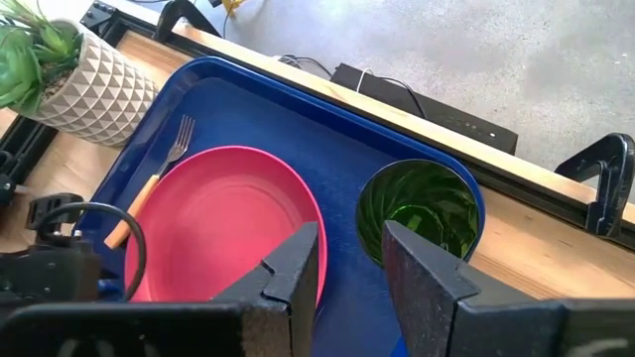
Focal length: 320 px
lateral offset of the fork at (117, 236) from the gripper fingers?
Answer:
28.6 centimeters left or so.
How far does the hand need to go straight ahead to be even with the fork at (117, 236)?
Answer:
27.6 centimeters or so.
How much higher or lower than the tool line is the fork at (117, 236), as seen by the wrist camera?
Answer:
Looks like 16.5 centimeters down.
